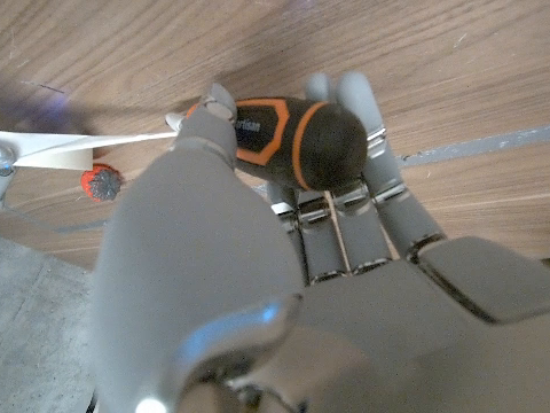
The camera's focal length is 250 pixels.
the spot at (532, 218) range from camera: 32.0 centimeters.
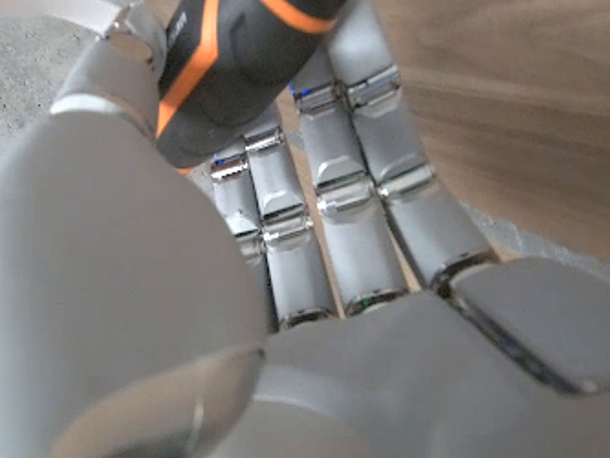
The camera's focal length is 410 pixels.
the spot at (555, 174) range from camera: 21.2 centimeters.
